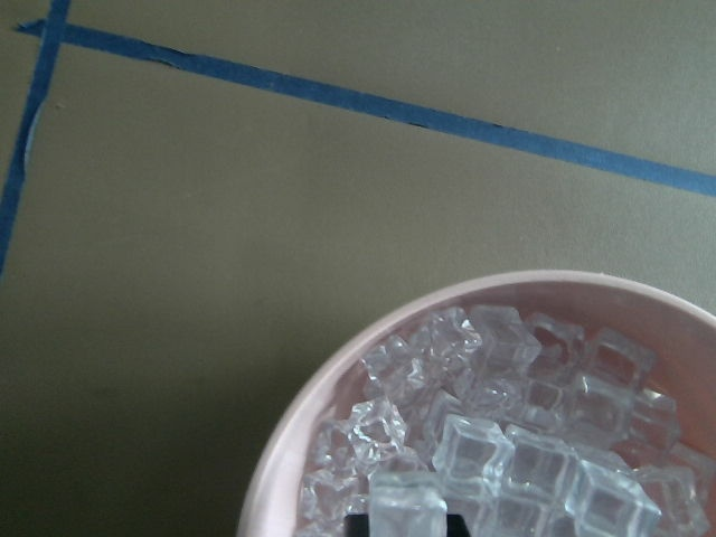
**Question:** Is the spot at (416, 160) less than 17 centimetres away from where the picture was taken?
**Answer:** No.

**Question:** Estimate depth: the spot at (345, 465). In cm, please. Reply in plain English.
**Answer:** The range from the camera to the spot at (345, 465) is 21.3 centimetres.

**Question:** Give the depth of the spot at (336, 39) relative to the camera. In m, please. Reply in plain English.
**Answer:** Along the camera's viewing axis, the spot at (336, 39) is 0.262 metres out.

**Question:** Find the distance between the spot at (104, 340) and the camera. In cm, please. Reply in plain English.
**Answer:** Along the camera's viewing axis, the spot at (104, 340) is 26.2 centimetres out.

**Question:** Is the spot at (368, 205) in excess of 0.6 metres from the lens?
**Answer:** No.

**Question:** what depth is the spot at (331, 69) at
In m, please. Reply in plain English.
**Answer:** The range from the camera to the spot at (331, 69) is 0.261 metres.

